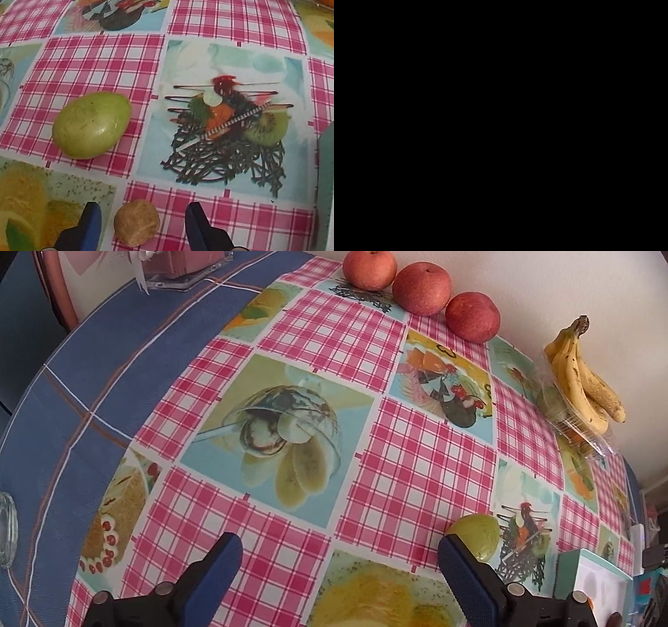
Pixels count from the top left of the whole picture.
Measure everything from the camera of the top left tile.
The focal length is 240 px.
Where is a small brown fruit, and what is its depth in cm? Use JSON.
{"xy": [136, 221], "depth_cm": 11.9}
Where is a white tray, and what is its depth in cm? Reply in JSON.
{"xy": [328, 160], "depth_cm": 11.0}
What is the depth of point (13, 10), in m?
0.267
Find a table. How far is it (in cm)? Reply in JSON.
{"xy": [235, 6], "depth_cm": 19.0}
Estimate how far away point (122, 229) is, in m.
0.120
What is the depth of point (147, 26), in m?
0.196
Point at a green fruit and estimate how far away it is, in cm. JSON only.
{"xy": [91, 125], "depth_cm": 13.3}
